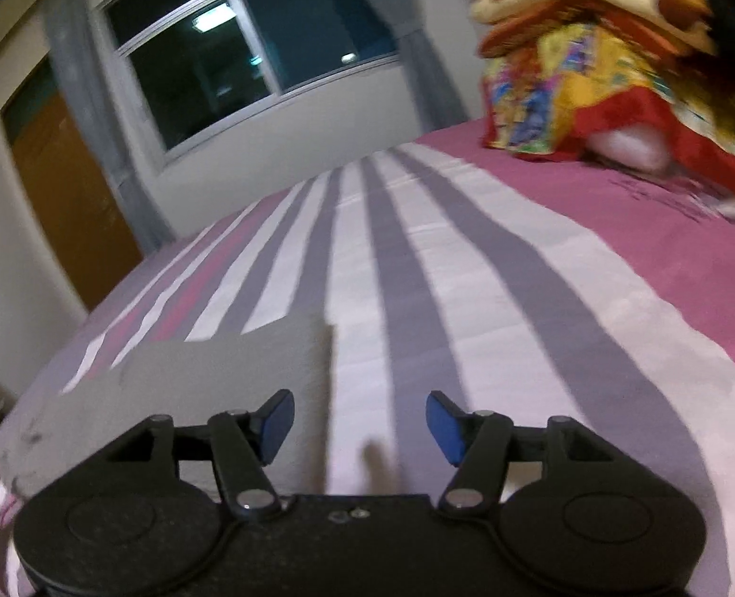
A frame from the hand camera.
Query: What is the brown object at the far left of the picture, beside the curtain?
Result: A brown door
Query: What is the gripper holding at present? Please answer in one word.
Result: Nothing
Query: Hey, which is nearer the camera, the striped bedsheet at (466, 287) or point (165, 68)? Answer in JSON.
Result: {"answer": "striped bedsheet at (466, 287)"}
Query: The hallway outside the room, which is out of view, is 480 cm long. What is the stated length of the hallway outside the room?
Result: 480 cm
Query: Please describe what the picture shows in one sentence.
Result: A black gripper with blue fingertips is positioned over a bed with a striped sheet, on which lie a grey fabric item and a pile of colourful textiles, with a curtained window in the background.
Query: Point (271, 244) vs point (242, 473), which is nearer the lens? Answer in JSON.
Result: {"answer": "point (242, 473)"}
